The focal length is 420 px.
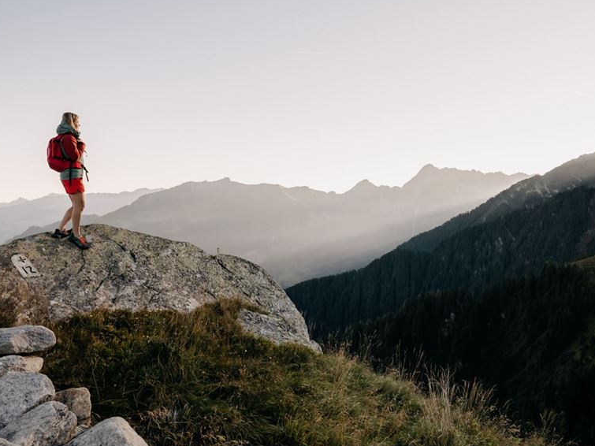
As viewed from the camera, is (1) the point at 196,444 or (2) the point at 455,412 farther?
(2) the point at 455,412

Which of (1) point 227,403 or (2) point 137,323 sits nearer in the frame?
(1) point 227,403

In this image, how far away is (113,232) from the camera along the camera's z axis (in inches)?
587

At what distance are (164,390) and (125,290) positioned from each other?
22.5 ft

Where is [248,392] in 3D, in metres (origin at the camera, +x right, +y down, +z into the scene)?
(-0.71, 2.69, 6.65)

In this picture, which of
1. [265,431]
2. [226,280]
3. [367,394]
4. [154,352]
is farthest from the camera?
[226,280]

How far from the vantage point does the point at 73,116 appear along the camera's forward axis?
38.0 ft

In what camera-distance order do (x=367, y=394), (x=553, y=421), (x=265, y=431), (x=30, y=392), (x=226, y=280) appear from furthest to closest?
(x=226, y=280) > (x=553, y=421) > (x=367, y=394) > (x=265, y=431) > (x=30, y=392)

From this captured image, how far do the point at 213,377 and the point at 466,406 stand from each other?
19.4ft

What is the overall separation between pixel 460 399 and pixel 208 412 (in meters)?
5.81

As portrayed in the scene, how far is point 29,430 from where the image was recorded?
387 cm

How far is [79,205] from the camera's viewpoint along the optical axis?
474 inches

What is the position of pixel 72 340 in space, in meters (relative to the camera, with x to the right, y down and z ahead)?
(-3.63, 1.99, 7.48)

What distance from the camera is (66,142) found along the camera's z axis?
37.2 ft

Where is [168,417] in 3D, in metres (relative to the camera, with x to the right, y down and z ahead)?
(-1.67, 2.61, 5.80)

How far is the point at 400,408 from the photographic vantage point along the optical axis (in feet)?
26.4

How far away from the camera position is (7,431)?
408cm

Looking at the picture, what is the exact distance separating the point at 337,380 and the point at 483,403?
12.0 feet

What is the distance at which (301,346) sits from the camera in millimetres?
9847

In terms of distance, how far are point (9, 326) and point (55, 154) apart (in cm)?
548

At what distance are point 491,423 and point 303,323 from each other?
7.47 meters

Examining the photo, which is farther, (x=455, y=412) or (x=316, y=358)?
(x=316, y=358)

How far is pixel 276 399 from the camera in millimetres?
6568
